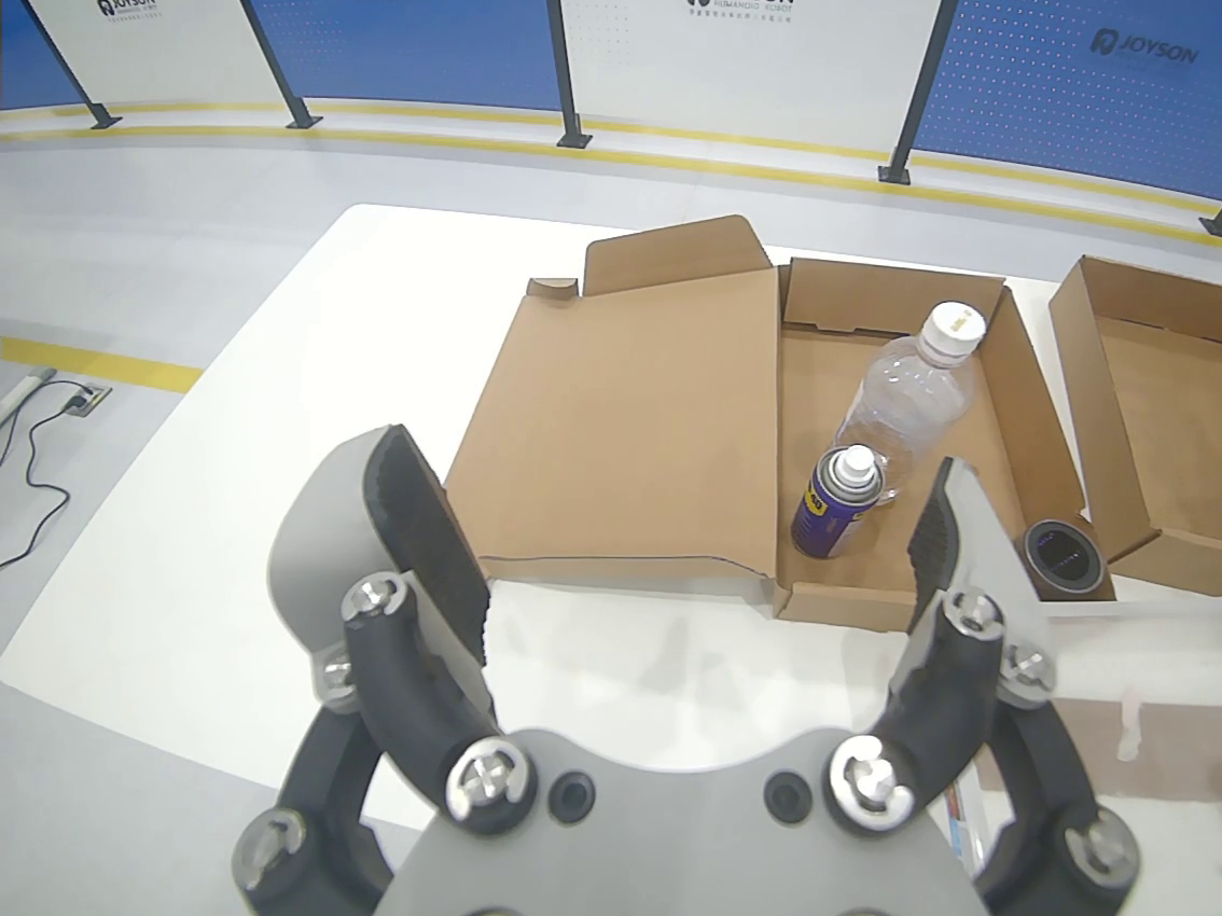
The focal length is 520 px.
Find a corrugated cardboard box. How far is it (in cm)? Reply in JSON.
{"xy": [653, 420], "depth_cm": 42.2}
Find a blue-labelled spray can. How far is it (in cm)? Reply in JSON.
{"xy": [845, 483], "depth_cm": 31.8}
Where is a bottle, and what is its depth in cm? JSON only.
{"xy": [917, 388], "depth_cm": 31.4}
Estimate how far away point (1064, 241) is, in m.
2.006
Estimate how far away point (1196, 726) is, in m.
0.324
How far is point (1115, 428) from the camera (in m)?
0.398
